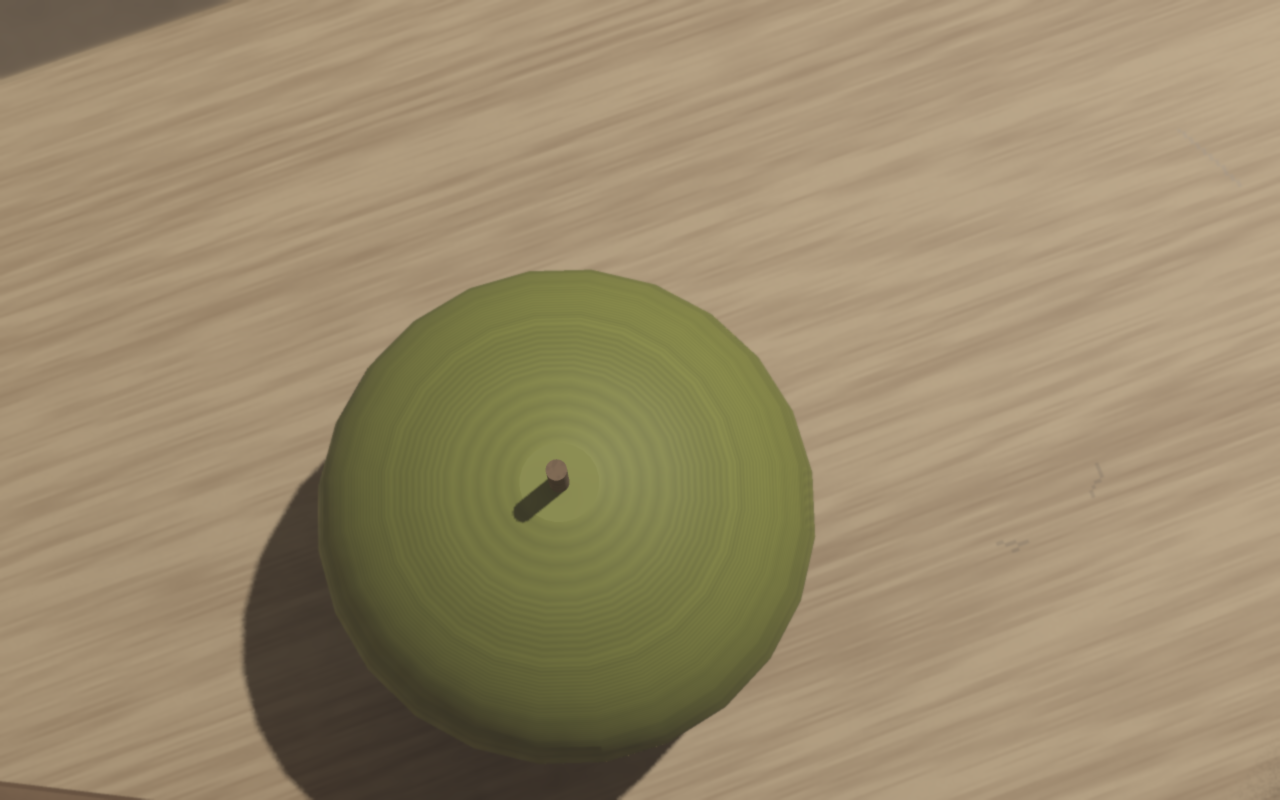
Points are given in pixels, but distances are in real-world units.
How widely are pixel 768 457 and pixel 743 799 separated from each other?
0.067 m

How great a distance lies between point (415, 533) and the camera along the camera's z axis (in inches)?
9.39

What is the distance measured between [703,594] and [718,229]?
0.084 metres

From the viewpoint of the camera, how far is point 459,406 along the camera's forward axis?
24.0 centimetres

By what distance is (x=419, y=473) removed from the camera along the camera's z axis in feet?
0.785

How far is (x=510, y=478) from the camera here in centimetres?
23.6

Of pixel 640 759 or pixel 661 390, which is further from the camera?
pixel 640 759

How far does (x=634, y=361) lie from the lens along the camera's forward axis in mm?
242

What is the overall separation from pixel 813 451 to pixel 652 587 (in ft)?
0.228

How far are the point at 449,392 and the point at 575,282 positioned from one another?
2.4cm

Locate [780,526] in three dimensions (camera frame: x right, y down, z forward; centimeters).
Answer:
(1.8, 1.6, 24.7)

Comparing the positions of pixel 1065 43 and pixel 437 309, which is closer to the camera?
pixel 437 309

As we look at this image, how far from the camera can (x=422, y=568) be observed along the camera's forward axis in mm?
238

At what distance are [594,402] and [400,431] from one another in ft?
0.082

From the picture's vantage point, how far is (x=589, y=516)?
0.235 m

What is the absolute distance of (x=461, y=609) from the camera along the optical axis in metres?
0.237

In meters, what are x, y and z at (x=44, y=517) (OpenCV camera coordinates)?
(-0.091, 0.018, 0.297)

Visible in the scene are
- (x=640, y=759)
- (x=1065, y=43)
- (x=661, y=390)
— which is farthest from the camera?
(x=1065, y=43)

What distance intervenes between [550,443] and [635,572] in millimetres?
19

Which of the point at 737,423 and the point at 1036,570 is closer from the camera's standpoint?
the point at 737,423

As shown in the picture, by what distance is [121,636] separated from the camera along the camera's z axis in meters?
0.294

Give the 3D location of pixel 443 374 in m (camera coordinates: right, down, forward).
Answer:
(-0.025, -0.003, 0.243)

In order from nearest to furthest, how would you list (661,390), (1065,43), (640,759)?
(661,390), (640,759), (1065,43)
